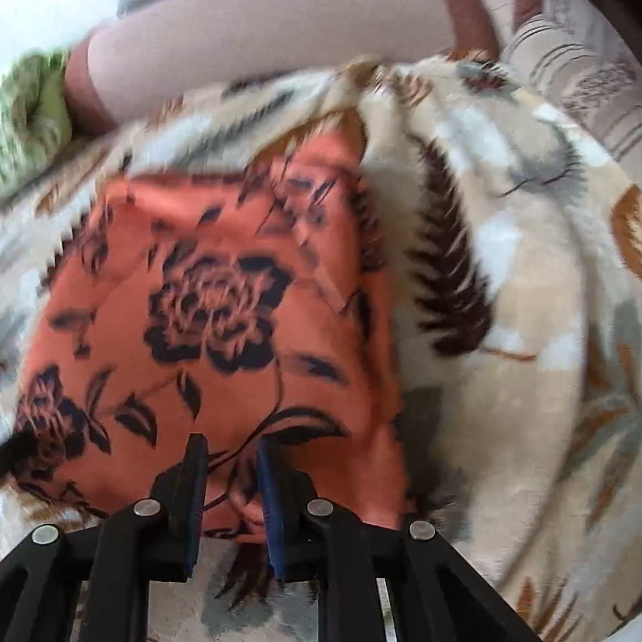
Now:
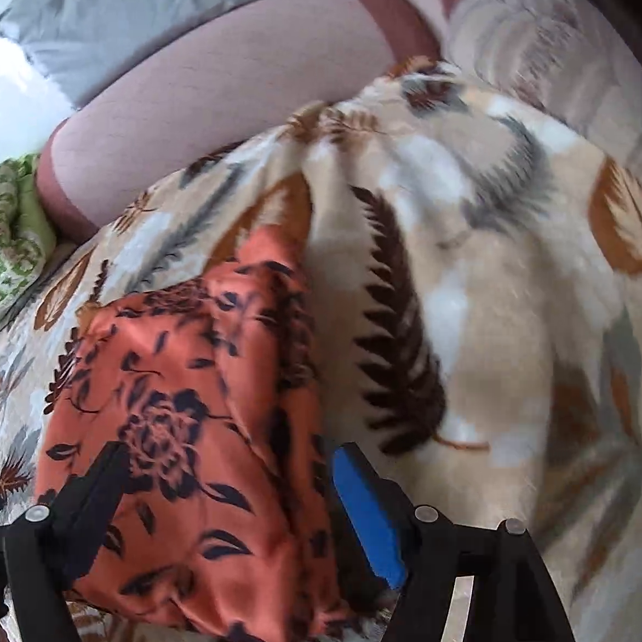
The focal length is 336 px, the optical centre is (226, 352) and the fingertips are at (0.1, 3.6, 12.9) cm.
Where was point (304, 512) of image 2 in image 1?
[386, 392]
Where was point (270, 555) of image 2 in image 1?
[370, 434]
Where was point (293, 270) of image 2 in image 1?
[359, 176]
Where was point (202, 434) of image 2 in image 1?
[279, 301]
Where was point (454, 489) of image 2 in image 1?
[503, 391]
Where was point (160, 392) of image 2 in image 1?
[213, 257]
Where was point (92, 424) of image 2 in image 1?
[111, 291]
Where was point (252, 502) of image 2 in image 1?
[348, 373]
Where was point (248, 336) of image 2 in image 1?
[331, 215]
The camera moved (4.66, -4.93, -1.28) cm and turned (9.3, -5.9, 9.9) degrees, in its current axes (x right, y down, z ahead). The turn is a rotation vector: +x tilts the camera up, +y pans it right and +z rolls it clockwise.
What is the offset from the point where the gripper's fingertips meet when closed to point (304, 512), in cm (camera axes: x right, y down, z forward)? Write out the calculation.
Match in image 1: (386, 392)
Lens distortion: significant, but it mostly cancels in the depth
Corrected for the turn = (386, 392) rotated by (-9.3, 5.9, -9.9) degrees = (446, 419)
Parallax in x = 446 - 304 = 142 px
Pixels from centre = 446 - 226 = 220 px
Depth = (focal length * move right - pixels from centre * move ahead) / parallax = (336 * 4.66 - 220 * (-1.28)) / 142 = (1565.76 - (-281.6)) / 142 = 1847.36 / 142 = 13.0 cm
Right of the camera ~ 3.4 cm
Down from the camera ~ 6.9 cm
Offset = (right, down, depth) - fingertips = (3.4, 6.9, 13.0) - (0.1, 3.6, 12.9) = (3.3, 3.3, 0.1) cm
Between the fingers? no
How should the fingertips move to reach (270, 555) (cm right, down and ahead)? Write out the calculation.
Match in image 1: (370, 434)
Lens distortion: significant, but it mostly cancels in the depth
Corrected for the turn = (370, 434) rotated by (-9.3, 5.9, -9.9) degrees = (440, 468)
Parallax in x = 440 - 270 = 170 px
Pixels from centre = 440 - 226 = 214 px
Depth = (focal length * move right - pixels from centre * move ahead) / parallax = (336 * 4.66 - 214 * (-1.28)) / 170 = (1565.76 - (-273.92)) / 170 = 1839.68 / 170 = 10.8 cm
Right of the camera ~ 1.6 cm
Down from the camera ~ 7.5 cm
Offset = (right, down, depth) - fingertips = (1.6, 7.5, 10.8) - (0.1, 3.6, 12.9) = (1.5, 3.9, -2.1) cm
Between the fingers? no
